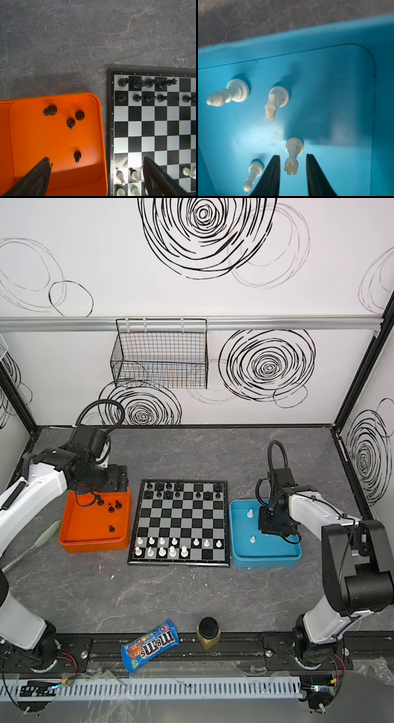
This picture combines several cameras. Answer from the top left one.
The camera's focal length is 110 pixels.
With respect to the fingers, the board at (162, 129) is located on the right.
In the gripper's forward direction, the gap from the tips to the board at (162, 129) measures 0.135 m.
